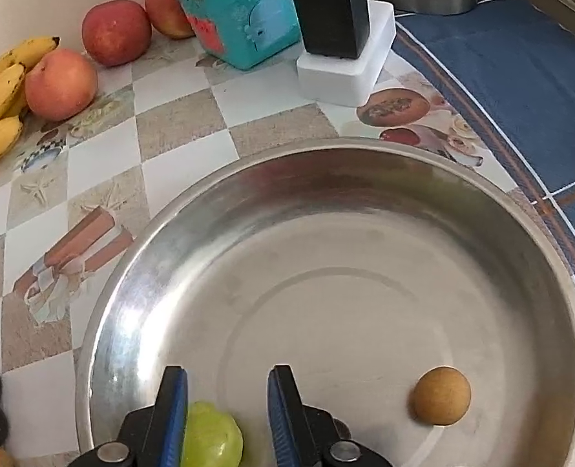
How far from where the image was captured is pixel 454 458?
14.8 cm

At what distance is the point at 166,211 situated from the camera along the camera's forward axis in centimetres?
20.5

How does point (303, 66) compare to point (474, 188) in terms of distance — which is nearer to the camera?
point (474, 188)

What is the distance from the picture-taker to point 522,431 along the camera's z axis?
0.469ft

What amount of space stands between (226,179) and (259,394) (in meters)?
0.112

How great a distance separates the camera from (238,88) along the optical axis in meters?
0.304

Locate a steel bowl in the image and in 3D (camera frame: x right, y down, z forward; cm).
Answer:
[123, 298], at (-8.4, 3.2, 18.8)

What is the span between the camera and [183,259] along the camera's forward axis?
0.210 meters

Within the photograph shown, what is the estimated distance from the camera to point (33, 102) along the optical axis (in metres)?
0.306

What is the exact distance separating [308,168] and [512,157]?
0.139m

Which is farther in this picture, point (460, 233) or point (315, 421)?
point (460, 233)

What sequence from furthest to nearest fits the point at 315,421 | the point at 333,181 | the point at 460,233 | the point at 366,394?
the point at 333,181
the point at 460,233
the point at 366,394
the point at 315,421

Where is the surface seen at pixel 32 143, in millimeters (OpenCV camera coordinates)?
(-251, -99, 333)

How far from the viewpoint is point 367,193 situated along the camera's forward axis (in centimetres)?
21.5

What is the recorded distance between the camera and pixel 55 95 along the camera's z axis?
30.3cm

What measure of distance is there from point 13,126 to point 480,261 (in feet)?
1.364

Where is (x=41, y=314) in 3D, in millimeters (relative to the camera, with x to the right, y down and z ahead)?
(-164, 52, 224)

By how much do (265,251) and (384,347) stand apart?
0.083m
